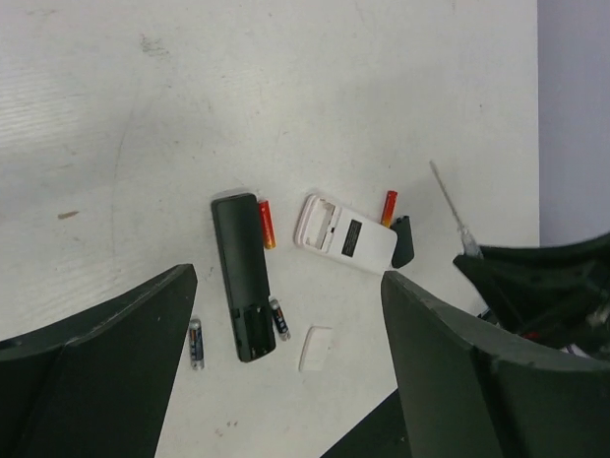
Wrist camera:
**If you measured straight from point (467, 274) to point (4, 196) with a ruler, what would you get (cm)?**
35.6 cm

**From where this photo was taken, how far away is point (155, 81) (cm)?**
27.5 cm

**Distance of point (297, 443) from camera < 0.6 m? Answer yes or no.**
yes

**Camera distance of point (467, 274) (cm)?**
35.0 cm

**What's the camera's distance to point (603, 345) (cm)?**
27.0 cm

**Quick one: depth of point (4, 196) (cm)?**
23.0 cm

